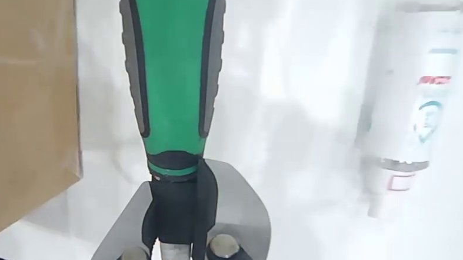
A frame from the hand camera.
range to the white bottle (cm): 17
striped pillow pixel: striped pillow not found
